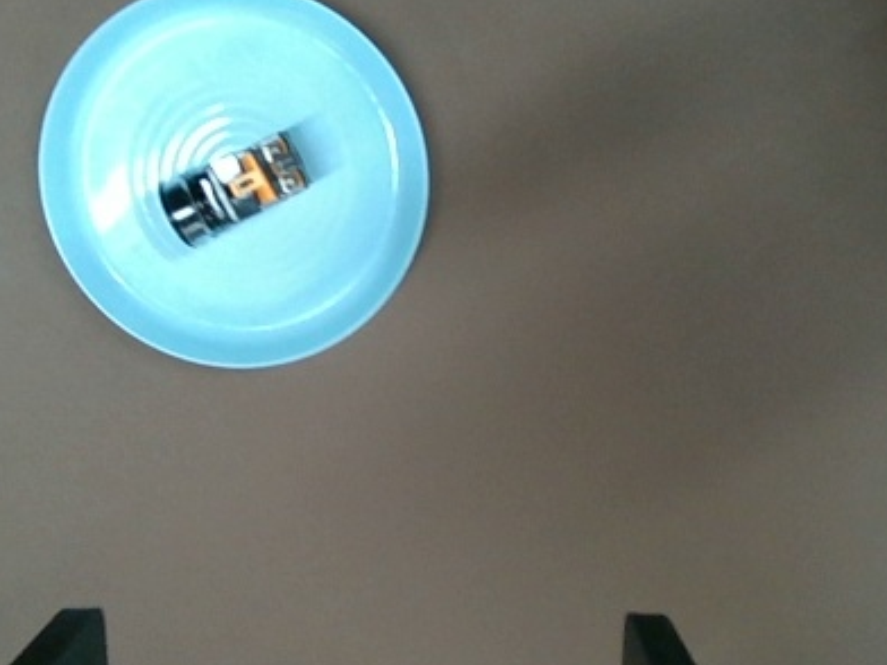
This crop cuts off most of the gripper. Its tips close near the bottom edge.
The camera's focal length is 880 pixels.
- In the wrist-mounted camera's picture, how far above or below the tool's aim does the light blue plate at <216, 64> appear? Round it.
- up 0.17 m
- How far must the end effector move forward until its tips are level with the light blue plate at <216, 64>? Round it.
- 0.27 m
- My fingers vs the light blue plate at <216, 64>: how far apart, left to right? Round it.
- left 0.09 m
